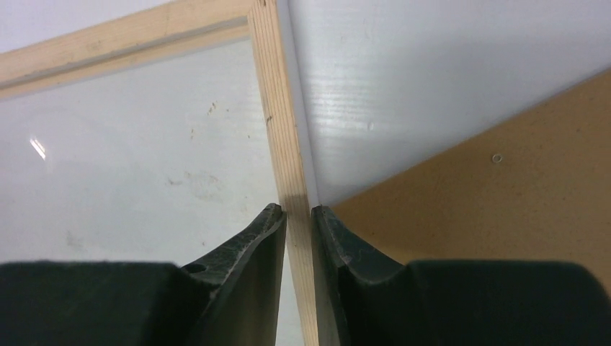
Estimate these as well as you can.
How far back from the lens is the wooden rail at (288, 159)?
165 millimeters

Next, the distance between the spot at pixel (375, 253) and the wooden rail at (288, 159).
88 millimeters

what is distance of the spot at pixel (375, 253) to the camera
87 millimeters

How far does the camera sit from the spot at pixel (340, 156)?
165 millimeters

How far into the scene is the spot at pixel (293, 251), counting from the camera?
179 millimeters

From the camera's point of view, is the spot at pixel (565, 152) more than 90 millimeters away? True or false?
true

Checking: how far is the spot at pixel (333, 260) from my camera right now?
82 millimeters

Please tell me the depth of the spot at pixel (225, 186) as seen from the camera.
185 millimeters

